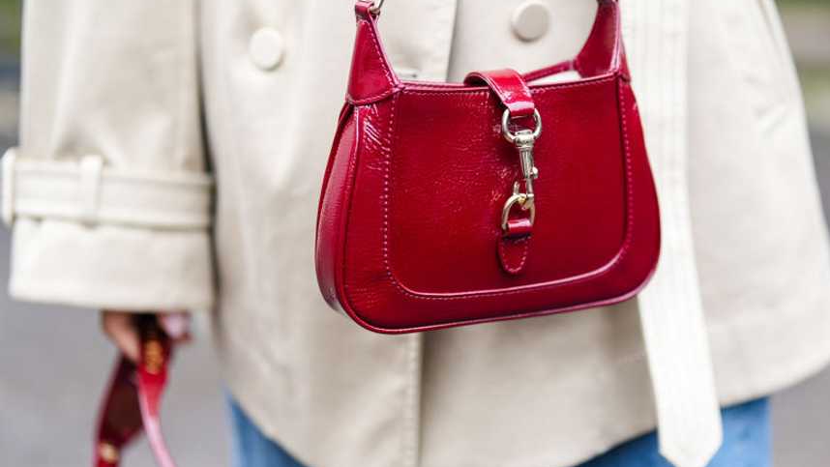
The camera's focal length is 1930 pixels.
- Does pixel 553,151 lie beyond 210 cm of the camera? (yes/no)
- No.
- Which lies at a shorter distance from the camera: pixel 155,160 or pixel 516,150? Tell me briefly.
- Pixel 516,150 is closer.
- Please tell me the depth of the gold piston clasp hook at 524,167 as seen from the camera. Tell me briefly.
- That's 107.5 cm.
